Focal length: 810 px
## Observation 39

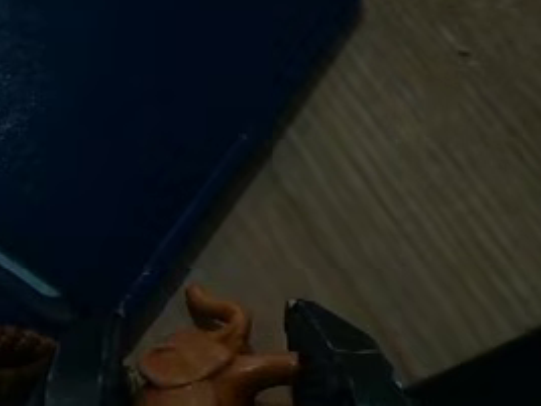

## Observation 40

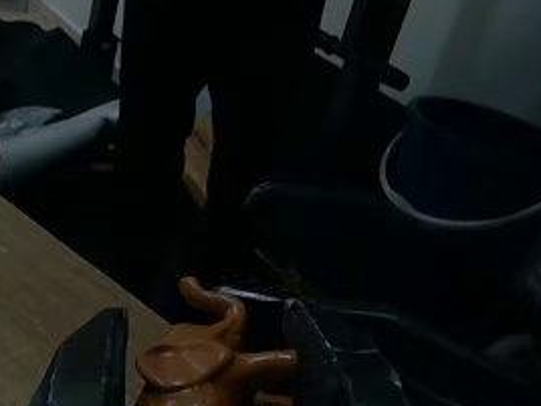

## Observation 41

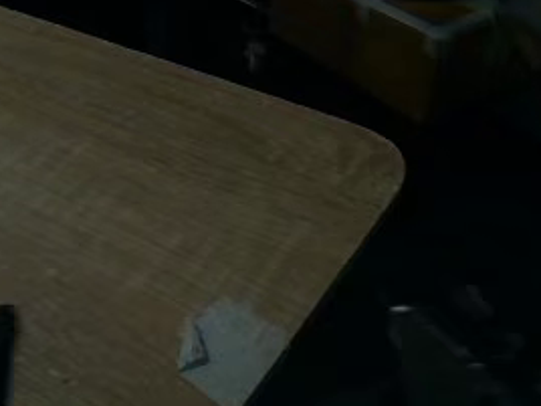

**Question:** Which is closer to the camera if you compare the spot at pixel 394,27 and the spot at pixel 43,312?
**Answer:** the spot at pixel 43,312

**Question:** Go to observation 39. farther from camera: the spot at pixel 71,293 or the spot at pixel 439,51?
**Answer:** the spot at pixel 439,51

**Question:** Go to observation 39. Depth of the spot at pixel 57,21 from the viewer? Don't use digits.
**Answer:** six inches

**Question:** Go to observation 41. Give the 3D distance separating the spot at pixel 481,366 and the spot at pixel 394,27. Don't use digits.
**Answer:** forty-nine inches

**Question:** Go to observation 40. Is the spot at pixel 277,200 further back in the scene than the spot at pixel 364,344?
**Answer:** yes

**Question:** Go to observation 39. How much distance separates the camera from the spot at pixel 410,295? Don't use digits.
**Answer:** six inches

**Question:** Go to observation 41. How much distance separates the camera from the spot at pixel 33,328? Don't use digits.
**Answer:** eleven inches

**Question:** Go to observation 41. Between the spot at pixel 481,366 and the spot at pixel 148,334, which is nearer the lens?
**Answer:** the spot at pixel 481,366

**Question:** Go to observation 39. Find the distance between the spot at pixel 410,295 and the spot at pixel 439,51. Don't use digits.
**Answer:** two inches

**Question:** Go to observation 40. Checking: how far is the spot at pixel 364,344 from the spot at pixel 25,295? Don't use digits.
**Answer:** thirteen inches

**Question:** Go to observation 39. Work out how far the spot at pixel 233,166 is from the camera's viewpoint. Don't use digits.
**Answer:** six inches

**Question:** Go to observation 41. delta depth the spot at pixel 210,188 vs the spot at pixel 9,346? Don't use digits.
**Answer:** nine inches

